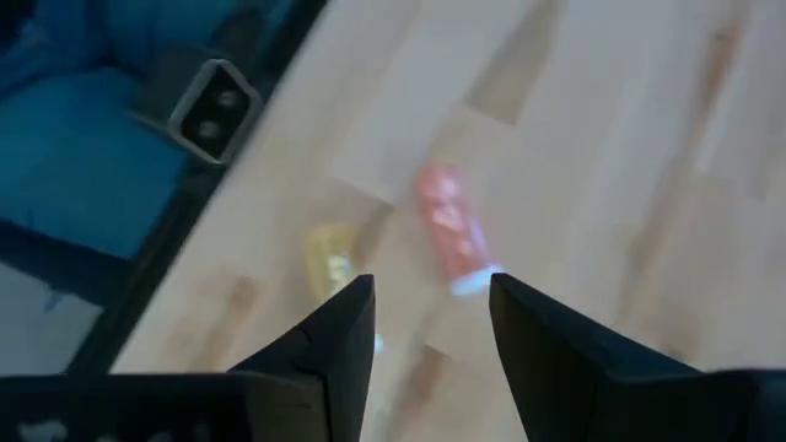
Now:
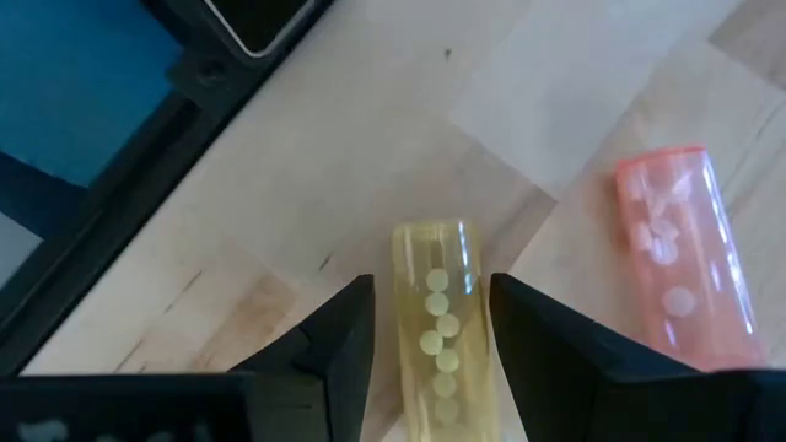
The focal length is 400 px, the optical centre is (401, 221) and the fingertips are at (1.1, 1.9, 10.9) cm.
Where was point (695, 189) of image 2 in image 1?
[459, 189]
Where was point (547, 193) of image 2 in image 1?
[388, 204]
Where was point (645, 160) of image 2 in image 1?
[429, 175]
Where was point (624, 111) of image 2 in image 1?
[425, 150]
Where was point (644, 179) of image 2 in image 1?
[431, 187]
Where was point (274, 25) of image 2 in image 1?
[224, 144]
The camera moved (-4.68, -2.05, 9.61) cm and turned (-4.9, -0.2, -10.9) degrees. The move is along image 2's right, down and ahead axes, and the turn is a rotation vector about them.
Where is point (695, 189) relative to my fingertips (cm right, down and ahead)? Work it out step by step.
Same point in image 1: (459, 189)
Lens distortion: small
Without the rotation = (459, 189) rotated by (4.9, 0.2, 10.9) degrees = (469, 166)
Disparity in x = 469 - 695 = -226 px
Pixels from centre = 469 - 401 = 68 px
Depth = (focal length · move right - pixels from centre · move ahead) / disparity = (400 · (-4.68) - 68 · 9.61) / (-226) = (-1872 - 653.48) / (-226) = -2525.48 / (-226) = 11.2 cm
Right of the camera ≈ 8.4 cm
Down from the camera ≈ -0.9 cm
From the fingertips = (right, down, depth) - fingertips = (8.4, -0.9, 11.2) - (1.1, 1.9, 10.9) = (7.3, -2.8, 0.3) cm
Is that point where the fingertips would close? no
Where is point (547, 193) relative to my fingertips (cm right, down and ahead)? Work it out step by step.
Same point in image 1: (388, 204)
Lens distortion: small
Without the rotation = (388, 204) rotated by (4.9, 0.2, 10.9) degrees = (396, 168)
Disparity in x = 396 - 547 = -151 px
Pixels from centre = 396 - 401 = -5 px
Depth = (focal length · move right - pixels from centre · move ahead) / disparity = (400 · (-4.68) - (-5) · 9.61) / (-151) = (-1872 - (-48.05)) / (-151) = -1823.95 / (-151) = 12.1 cm
Right of the camera = (x - centre x) · depth / focal length = (547 - 401) · 12.1 / 400 = 4.4 cm
Down from the camera = (y - centre y) · depth / focal length = (193 - 221) · 12.1 / 400 = -0.8 cm
From the fingertips = (right, down, depth) - fingertips = (4.4, -0.8, 12.1) - (1.1, 1.9, 10.9) = (3.3, -2.7, 1.2) cm
Is that point where the fingertips would close? no
